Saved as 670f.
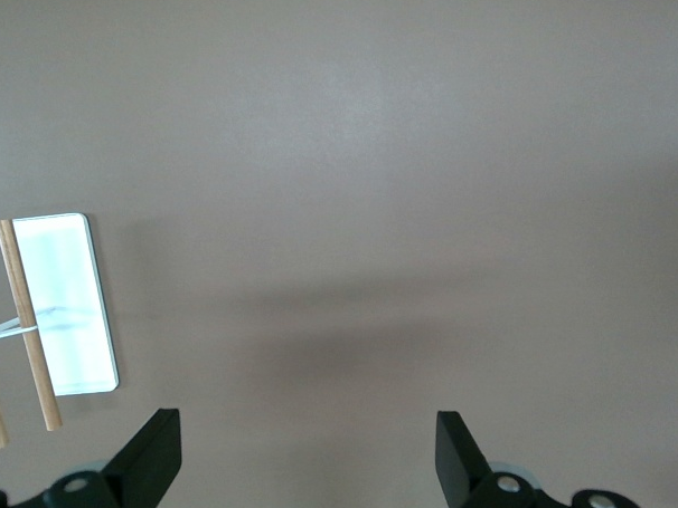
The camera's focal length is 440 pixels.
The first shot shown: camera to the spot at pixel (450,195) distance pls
53.1 cm.

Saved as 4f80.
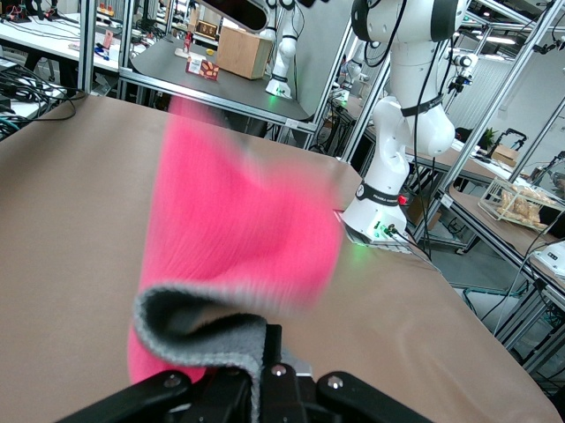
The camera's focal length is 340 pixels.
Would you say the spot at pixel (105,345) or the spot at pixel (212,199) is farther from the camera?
The spot at pixel (105,345).

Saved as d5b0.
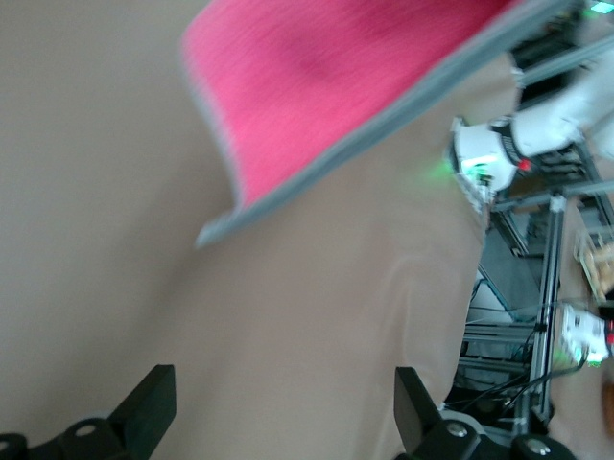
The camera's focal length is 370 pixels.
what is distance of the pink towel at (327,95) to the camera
24.0 cm.

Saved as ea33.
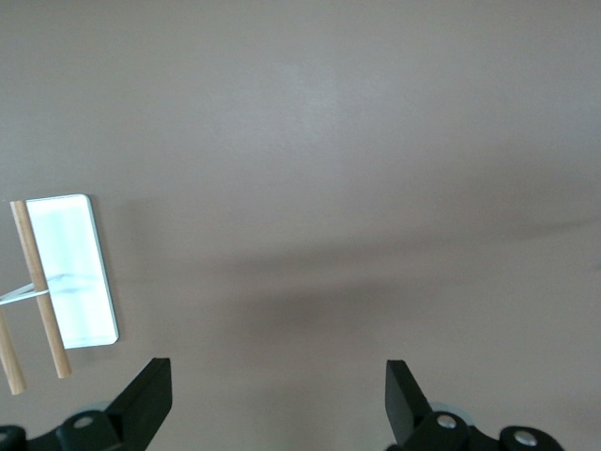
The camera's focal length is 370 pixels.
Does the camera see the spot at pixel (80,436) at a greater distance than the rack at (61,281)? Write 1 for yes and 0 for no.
0

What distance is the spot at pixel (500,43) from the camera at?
49.6 cm.

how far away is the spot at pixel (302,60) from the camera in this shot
50.6 cm.

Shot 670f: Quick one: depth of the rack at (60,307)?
56.3 cm.

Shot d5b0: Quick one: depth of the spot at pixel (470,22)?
23.2 cm.

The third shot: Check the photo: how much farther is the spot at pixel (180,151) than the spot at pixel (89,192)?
7.7 cm.

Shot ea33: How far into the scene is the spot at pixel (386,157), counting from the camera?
52.6 cm.

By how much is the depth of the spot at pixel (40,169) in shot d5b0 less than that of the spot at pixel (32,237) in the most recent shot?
8.2 cm.

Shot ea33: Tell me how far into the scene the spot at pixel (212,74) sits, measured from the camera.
51.2 cm.

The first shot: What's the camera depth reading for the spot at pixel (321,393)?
57.7 cm.

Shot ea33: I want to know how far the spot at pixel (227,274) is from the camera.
56.1 cm.

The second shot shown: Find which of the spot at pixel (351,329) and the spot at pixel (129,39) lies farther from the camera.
The spot at pixel (129,39).

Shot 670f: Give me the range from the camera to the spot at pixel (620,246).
53.6 cm.

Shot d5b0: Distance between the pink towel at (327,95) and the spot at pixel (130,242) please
30.1 cm.

